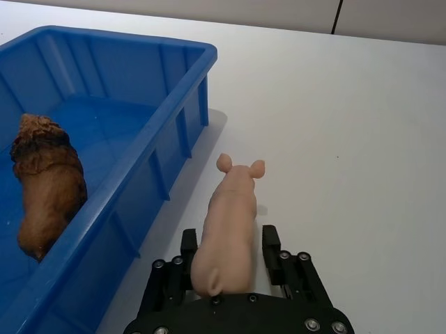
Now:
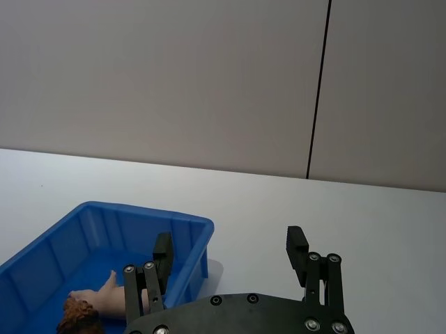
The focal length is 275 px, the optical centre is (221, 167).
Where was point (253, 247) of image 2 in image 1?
[263, 99]
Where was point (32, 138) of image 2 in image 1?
out of view
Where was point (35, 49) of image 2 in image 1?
out of view
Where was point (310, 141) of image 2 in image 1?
out of view
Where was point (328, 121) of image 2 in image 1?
out of view
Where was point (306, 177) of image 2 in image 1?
[332, 32]
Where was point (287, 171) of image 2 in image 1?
[308, 25]
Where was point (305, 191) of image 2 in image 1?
[330, 47]
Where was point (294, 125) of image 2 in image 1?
out of view
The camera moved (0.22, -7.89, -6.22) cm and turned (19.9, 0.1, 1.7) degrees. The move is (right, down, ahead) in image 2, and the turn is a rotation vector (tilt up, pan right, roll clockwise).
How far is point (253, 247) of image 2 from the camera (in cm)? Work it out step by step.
Same point in image 1: (263, 99)
Lens distortion: small
Without the rotation = (263, 99) rotated by (-19.9, -0.1, -1.7) degrees = (261, 195)
Parallax in y = 195 − 247 = -52 px
Pixels from centre = 195 − 167 = 28 px
Depth = (focal length × move down − pixels from centre × move ahead) ÷ parallax = (275 × (-7.89) − 28 × (-6.22)) ÷ (-52) = (-2169.75 − (-174.16)) ÷ (-52) = -1995.59 ÷ (-52) = 38.4 cm
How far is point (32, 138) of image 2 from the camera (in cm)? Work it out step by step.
Same point in image 1: out of view, so can't triangulate
Estimated depth ≈ 67.7 cm
